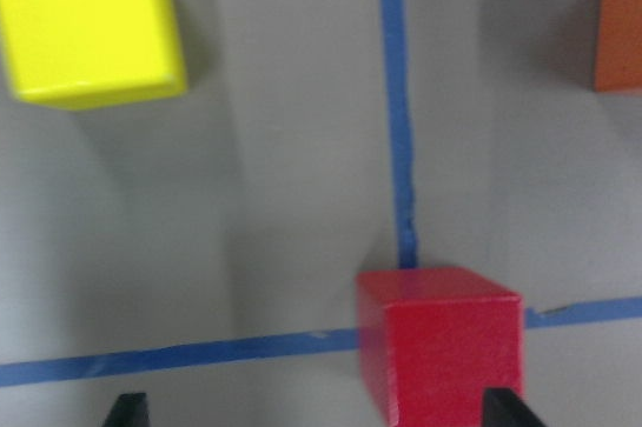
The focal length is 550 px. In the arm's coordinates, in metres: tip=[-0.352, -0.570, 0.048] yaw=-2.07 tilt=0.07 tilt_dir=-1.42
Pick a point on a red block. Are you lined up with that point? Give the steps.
Red block: pixel (442, 328)
Spot straight below the gripper: (292, 342)
Offset right in the image ≈ 0.042 m
Offset up in the image ≈ 0.019 m
Image right, in the arm's axes = (cos(yaw), sin(yaw)) = (cos(-2.07), sin(-2.07)) = (-0.479, -0.878)
Image up, in the arm's axes = (-sin(yaw), cos(yaw)) = (0.878, -0.479)
Move = offset right · image right + offset up · image up = 0.042 · (-0.479, -0.878) + 0.019 · (0.878, -0.479) = (-0.003, -0.046) m
Goal = tip + move = (-0.352, -0.570) + (-0.003, -0.046) = (-0.355, -0.616) m
Distance to move = √((-0.003)² + (-0.046)²) = 0.046 m
Lined up (within 0.02 m)? 0.046 ≥ 0.02, so no
